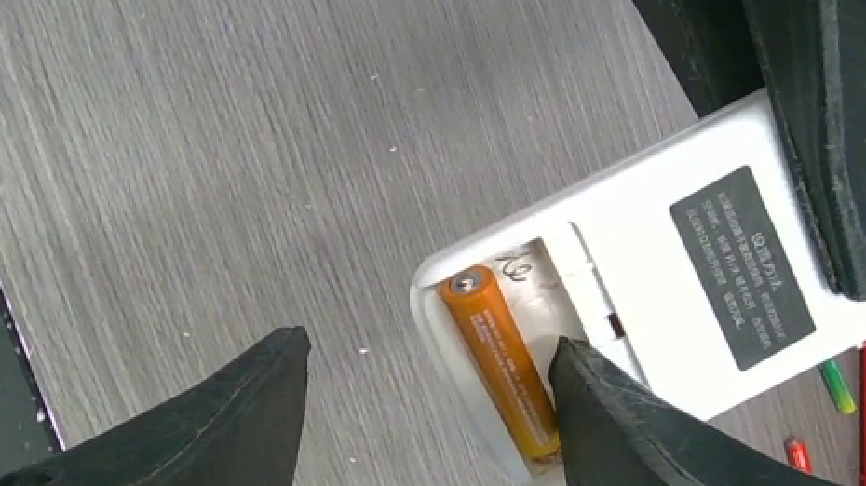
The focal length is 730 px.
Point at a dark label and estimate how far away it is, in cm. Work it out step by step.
Location: (723, 222)
Opposite edges: (703, 285), (782, 252)
Span in the image = sqrt((782 - 703)^2 + (285 - 252)^2) = 86 px
Physical span: about 1.6 cm
Distance = focal length * physical span / span in the image = 730 * 1.6 / 86 = 13.6 cm
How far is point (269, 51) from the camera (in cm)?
32.0
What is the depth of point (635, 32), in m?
0.406
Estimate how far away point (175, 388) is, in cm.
30.0
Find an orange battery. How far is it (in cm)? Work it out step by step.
Location: (473, 298)
Opposite edges: (461, 272), (552, 455)
Span in the image = sqrt((552 - 461)^2 + (455 - 272)^2) = 204 px
Physical span: about 4.1 cm
Distance = focal length * physical span / span in the image = 730 * 4.1 / 204 = 14.7 cm
